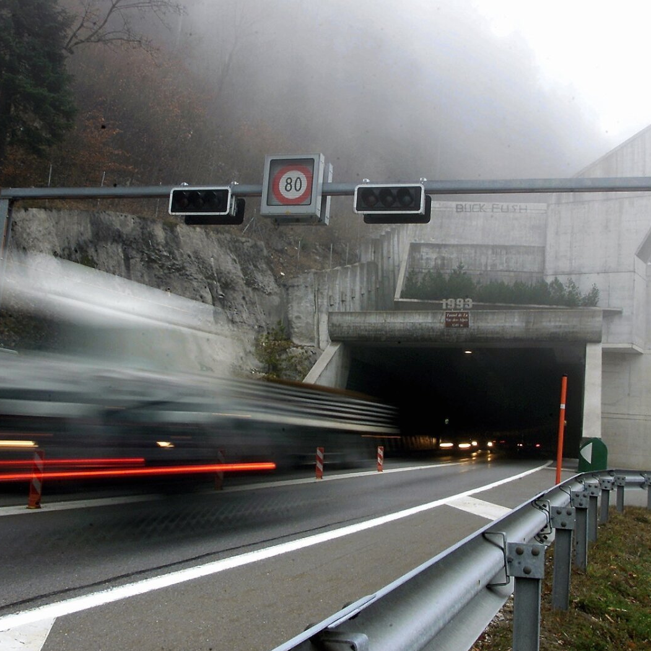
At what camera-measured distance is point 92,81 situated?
148ft

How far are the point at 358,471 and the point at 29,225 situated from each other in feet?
56.4

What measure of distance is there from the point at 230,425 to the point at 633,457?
119 ft

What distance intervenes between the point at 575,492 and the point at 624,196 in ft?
161

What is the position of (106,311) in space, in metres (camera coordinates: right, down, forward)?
(-3.06, -0.20, 10.25)

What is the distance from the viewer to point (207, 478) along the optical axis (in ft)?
32.5

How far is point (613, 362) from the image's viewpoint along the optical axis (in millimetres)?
43409

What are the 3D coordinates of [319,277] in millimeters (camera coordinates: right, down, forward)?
(-382, -2982, 45277)

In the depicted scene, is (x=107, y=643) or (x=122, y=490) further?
(x=122, y=490)

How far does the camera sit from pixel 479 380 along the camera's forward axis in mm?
53872

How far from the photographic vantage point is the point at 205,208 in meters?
14.6

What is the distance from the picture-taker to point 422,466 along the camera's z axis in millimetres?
26341

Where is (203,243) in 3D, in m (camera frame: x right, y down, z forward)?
(-6.62, -4.47, 39.80)

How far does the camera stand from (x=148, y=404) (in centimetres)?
867

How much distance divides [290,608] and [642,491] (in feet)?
60.4

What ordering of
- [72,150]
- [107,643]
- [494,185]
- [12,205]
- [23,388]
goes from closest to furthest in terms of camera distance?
[107,643]
[23,388]
[494,185]
[12,205]
[72,150]

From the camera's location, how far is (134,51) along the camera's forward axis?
49042mm

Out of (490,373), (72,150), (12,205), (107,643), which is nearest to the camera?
(107,643)

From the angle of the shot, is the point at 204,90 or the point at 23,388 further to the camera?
the point at 204,90

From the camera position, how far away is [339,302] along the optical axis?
4737 centimetres

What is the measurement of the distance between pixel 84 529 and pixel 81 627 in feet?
12.2

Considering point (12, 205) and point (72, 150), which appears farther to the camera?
point (72, 150)

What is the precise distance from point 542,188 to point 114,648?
11.3 m
